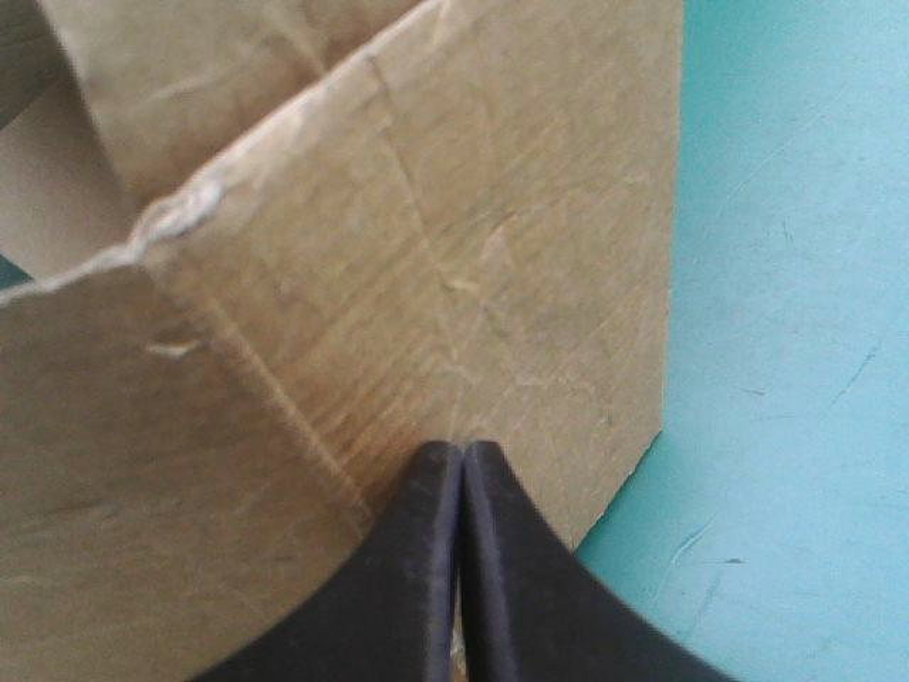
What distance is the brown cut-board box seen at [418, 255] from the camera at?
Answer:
Close to 102 mm.
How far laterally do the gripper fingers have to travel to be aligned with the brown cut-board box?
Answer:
Just about 6 mm left.
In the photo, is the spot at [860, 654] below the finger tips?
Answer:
Yes.
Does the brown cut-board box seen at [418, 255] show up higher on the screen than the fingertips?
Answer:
Yes.
